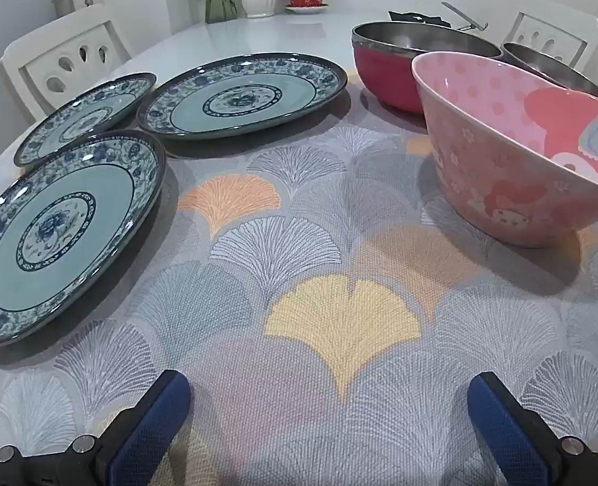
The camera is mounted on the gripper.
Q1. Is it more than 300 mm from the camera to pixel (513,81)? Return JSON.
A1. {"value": false}

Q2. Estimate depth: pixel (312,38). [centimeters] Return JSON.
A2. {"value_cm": 47.3}

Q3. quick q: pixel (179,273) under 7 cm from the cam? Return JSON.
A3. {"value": false}

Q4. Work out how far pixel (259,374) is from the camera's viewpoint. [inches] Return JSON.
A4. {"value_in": 4.3}

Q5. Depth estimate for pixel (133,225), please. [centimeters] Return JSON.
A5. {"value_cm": 14.0}

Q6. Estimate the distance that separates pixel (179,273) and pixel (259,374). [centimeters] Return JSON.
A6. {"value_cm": 6.2}

